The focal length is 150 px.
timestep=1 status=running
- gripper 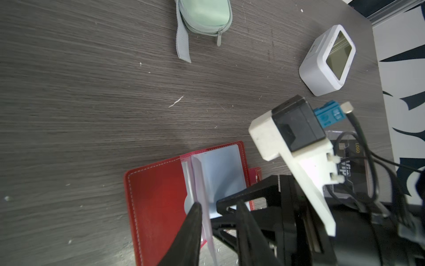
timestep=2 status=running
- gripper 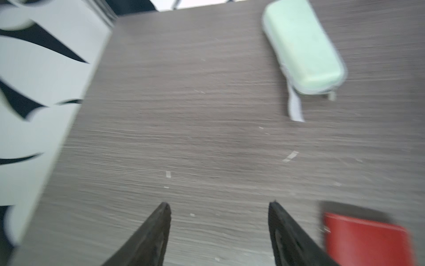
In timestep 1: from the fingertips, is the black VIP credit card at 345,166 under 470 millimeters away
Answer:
yep
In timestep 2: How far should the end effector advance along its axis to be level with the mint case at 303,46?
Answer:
179 millimeters
